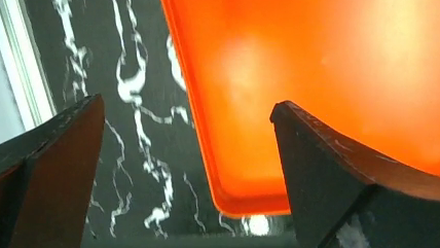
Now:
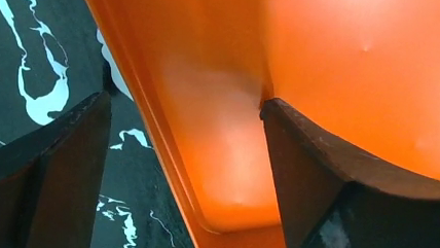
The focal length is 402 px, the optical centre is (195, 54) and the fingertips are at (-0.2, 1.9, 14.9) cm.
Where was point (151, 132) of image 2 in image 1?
[194, 113]
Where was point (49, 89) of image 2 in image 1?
[134, 76]
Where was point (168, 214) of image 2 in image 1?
[197, 178]
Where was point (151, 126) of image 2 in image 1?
[194, 109]
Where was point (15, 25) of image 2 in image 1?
[122, 34]
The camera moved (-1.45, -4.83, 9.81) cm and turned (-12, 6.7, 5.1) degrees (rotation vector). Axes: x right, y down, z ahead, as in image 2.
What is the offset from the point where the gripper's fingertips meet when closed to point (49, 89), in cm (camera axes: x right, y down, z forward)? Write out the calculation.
Same point in image 1: (134, 76)
Lens distortion: small
With the camera's turn undone = (134, 76) rotated by (12, -6.7, -5.1) degrees = (82, -1)
Shift in y = -1 - 89 = -90 px
Pixels from centre = -1 - 54 = -55 px
Depth = (focal length × move down - pixels from centre × move ahead) / shift = (402 × (-4.83) - (-55) × 9.81) / (-90) = (-1941.66 - (-539.55)) / (-90) = -1402.11 / (-90) = 15.6 cm
Right of the camera = (x - centre x) × depth / focal length = (49 - 195) × 15.6 / 402 = -5.7 cm
Down from the camera = (y - centre y) × depth / focal length = (89 - 54) × 15.6 / 402 = 1.4 cm
From the fingertips = (right, down, depth) - fingertips = (-5.7, 1.4, 15.6) - (-0.2, 1.9, 14.9) = (-5.5, -0.5, 0.7) cm
Between the fingers? no
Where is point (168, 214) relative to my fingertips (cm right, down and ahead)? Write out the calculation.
Same point in image 1: (197, 178)
Lens distortion: small
With the camera's turn undone = (197, 178) rotated by (12, -6.7, -5.1) degrees = (158, 92)
Shift in y = 92 - 214 = -122 px
Pixels from centre = 92 - 54 = 38 px
Depth = (focal length × move down - pixels from centre × move ahead) / shift = (402 × (-4.83) - 38 × 9.81) / (-122) = (-1941.66 - 372.78) / (-122) = -2314.44 / (-122) = 19.0 cm
Right of the camera = (x - centre x) × depth / focal length = (168 - 195) × 19.0 / 402 = -1.3 cm
Down from the camera = (y - centre y) × depth / focal length = (214 - 54) × 19.0 / 402 = 7.6 cm
From the fingertips = (right, down, depth) - fingertips = (-1.3, 7.6, 19.0) - (-0.2, 1.9, 14.9) = (-1.1, 5.7, 4.1) cm
Between the fingers? no
